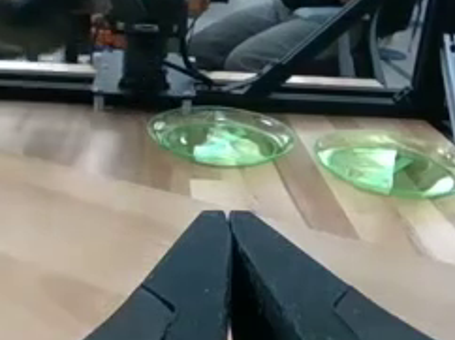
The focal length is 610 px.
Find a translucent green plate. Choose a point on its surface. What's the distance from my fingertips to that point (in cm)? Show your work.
Where the fingertips would meet: pixel (233, 240), depth ≈ 11.0 cm
Translucent green plate: pixel (230, 138), depth ≈ 69.7 cm
Forward = object depth − fingertip depth = 69.7 − 11.0 = 58.7 cm
Right of the fingertips ≈ 5.0 cm
Down from the fingertips ≈ -1.4 cm
Straight-line distance = √(forward² + right² + down²) = √(58.7² + 5.0² + (-1.4)²) = 58.9 cm
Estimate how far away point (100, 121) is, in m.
0.737
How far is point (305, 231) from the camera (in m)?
0.414
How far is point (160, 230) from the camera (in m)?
0.401
